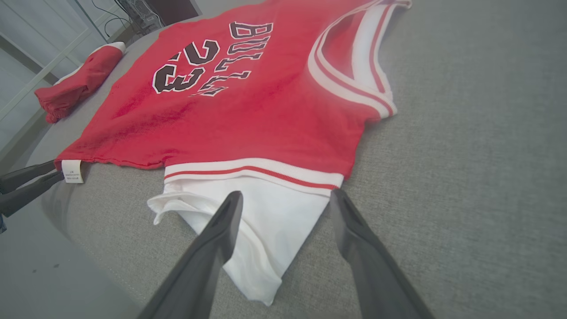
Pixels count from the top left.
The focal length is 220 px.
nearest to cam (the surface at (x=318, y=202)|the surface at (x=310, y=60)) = The surface at (x=318, y=202)
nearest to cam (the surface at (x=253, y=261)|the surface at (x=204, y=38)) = The surface at (x=253, y=261)
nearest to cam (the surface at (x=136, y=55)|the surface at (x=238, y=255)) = The surface at (x=238, y=255)
